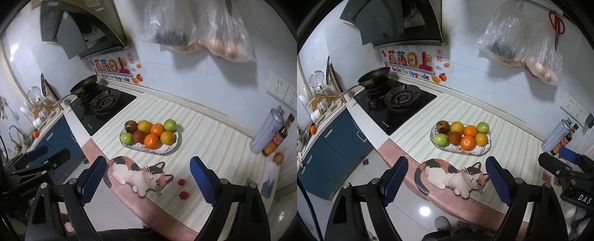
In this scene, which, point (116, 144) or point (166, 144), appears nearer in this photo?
point (166, 144)

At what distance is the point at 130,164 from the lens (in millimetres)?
468

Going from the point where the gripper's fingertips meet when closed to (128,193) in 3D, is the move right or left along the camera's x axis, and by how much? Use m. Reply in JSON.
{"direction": "left", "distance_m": 0.074}

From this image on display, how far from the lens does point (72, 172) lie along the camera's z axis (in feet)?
4.42

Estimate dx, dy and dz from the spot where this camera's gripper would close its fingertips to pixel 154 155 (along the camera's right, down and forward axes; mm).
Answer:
(29, 88, 340)

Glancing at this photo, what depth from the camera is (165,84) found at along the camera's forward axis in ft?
2.02

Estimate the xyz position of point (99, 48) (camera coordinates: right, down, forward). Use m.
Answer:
(-0.323, -0.524, 0.594)

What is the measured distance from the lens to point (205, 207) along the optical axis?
11.22 inches

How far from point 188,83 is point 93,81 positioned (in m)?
0.81

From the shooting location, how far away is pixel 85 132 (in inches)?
26.10

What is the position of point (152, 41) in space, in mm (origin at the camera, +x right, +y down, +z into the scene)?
(16, -290, 312)

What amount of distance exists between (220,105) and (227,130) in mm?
122

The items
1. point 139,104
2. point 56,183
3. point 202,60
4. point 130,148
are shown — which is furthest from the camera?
point 56,183

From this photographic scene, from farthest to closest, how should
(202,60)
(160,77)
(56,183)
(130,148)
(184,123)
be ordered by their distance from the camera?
(56,183)
(160,77)
(184,123)
(130,148)
(202,60)

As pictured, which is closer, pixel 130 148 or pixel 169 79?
pixel 130 148

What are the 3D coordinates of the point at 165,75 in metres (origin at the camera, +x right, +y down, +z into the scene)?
(0.096, -0.269, 0.560)

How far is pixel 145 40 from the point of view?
32.3 cm

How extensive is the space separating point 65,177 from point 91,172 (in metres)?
1.83

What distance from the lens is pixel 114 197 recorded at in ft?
3.49

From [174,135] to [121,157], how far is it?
10.18 inches

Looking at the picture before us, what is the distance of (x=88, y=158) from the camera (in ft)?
1.73

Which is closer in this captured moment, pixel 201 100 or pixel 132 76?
pixel 201 100

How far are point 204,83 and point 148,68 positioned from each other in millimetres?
332

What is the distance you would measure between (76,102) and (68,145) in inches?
23.02

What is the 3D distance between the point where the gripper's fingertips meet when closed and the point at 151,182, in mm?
323

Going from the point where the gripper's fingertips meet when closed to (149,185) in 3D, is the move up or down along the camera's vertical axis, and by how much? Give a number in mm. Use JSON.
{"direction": "down", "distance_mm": 188}

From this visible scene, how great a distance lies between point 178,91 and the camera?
1.920ft
